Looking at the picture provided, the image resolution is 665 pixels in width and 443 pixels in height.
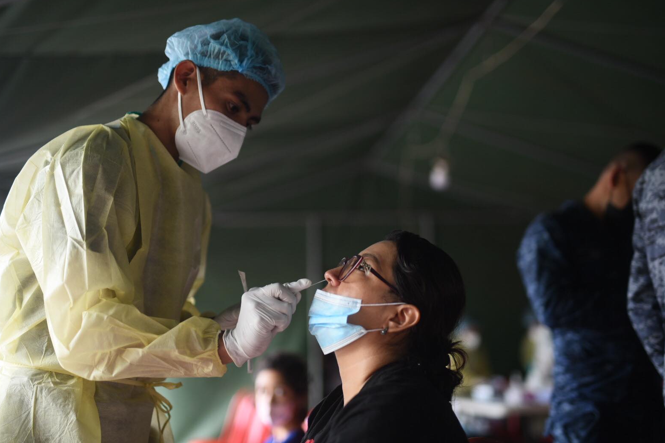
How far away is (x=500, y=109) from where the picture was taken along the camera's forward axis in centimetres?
512

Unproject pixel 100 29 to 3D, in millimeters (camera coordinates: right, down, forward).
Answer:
(-887, -737, 2357)

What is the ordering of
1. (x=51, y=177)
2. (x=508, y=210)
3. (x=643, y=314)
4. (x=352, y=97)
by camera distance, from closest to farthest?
(x=51, y=177) → (x=643, y=314) → (x=352, y=97) → (x=508, y=210)

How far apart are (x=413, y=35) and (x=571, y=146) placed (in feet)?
8.11

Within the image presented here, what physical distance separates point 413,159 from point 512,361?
3.44 meters

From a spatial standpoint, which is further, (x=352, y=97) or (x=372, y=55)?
(x=352, y=97)

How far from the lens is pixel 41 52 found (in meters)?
2.25

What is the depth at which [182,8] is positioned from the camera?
240cm

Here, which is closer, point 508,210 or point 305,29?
point 305,29

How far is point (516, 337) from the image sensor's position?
8.31 meters

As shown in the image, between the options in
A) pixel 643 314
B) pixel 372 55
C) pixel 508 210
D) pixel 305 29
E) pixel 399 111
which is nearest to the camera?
pixel 643 314

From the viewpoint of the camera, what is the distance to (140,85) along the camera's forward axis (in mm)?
2647

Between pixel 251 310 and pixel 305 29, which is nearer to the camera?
pixel 251 310

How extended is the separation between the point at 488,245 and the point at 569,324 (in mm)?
5892

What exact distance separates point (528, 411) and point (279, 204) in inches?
145

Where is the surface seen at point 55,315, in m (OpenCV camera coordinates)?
(-0.57, 0.19, 1.27)

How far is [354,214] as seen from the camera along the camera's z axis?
7.56 m

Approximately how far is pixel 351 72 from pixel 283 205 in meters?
3.55

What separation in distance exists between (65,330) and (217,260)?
223 inches

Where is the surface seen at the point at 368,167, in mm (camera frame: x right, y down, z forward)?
(436, -644, 7366)

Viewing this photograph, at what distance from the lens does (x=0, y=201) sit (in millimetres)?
2182

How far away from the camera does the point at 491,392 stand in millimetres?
5575

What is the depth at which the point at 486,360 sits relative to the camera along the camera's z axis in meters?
8.19
